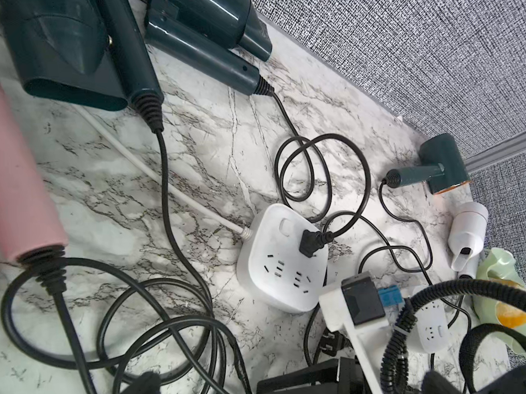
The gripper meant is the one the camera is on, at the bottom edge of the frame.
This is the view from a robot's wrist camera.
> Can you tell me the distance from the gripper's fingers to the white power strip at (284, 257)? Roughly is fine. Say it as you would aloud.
One hundred eighty-seven millimetres.
